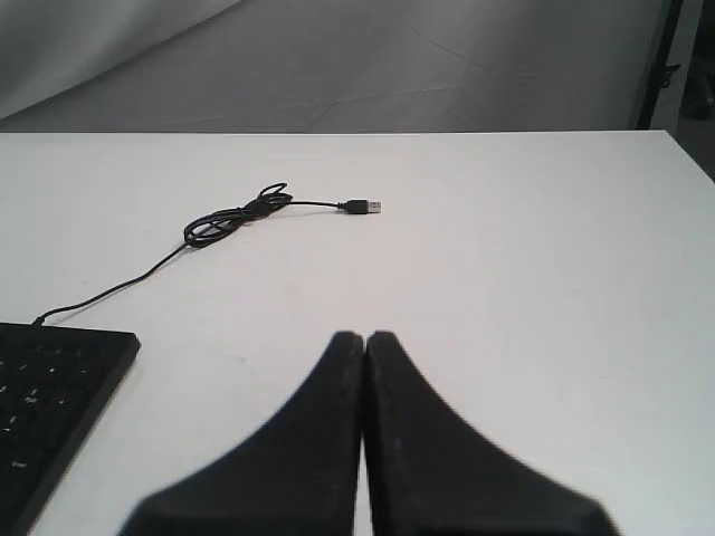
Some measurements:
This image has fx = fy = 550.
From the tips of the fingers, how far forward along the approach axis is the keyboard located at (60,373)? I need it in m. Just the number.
0.182
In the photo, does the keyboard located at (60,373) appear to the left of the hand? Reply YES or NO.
YES
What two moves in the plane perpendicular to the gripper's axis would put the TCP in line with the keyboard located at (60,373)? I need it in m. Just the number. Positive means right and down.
(-0.174, 0.112)
